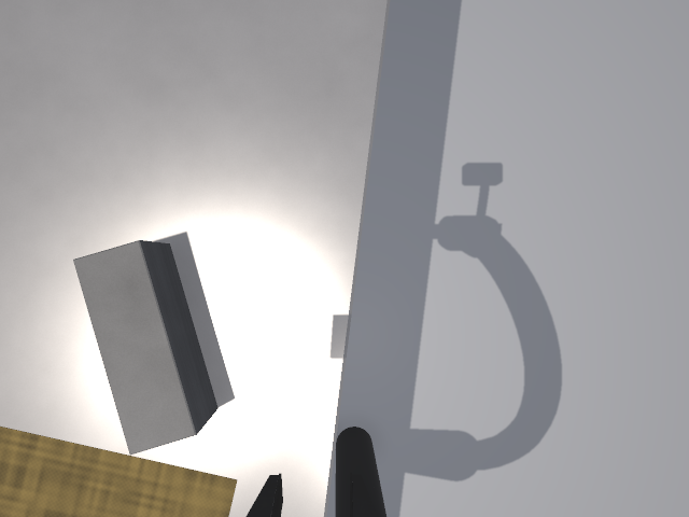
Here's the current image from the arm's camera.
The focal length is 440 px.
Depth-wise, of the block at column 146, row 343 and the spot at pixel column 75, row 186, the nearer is the block at column 146, row 343.
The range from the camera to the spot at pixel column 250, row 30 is 27.4 centimeters.
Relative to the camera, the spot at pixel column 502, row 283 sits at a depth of 108.9 centimeters.
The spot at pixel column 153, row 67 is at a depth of 27.3 centimeters.
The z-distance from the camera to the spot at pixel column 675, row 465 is 109.1 centimeters.
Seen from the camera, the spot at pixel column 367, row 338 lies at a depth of 108.2 centimeters.
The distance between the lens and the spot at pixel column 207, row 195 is 27.2 centimeters.
